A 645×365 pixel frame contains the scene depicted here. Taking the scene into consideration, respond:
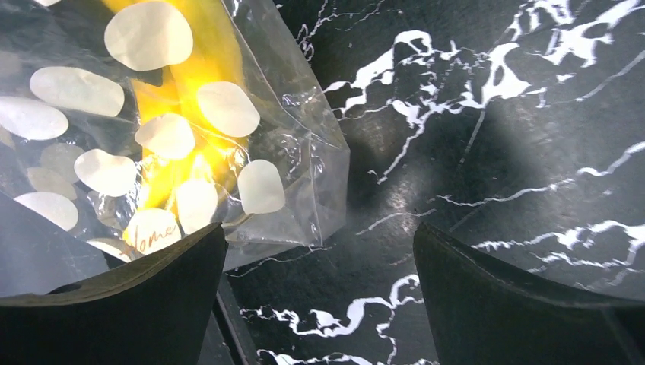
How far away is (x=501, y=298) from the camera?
0.249 ft

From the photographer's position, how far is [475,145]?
18.4cm

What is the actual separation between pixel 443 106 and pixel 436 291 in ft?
0.363

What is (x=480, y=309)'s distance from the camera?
86mm

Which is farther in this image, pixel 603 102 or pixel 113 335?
pixel 603 102

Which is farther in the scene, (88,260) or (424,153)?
(88,260)

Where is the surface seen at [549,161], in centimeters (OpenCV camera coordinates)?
(11.8, -1.3, 17.0)

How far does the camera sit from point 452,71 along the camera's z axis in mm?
181

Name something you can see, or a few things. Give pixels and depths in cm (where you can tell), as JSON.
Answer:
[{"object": "yellow banana", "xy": [217, 53]}, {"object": "black marbled tabletop", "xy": [495, 152], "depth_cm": 18.0}]

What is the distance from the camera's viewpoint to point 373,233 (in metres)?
0.219

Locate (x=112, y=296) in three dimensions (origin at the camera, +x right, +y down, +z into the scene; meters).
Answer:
(-0.044, 0.023, 0.068)

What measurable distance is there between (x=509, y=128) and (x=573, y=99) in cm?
3.1

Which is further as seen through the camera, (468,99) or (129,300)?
(468,99)

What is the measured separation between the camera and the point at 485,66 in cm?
17.4

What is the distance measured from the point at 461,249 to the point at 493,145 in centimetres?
9.5

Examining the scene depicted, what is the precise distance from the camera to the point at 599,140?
16.0 centimetres

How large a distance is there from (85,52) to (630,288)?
11.43 inches

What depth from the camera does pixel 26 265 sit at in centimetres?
42.6
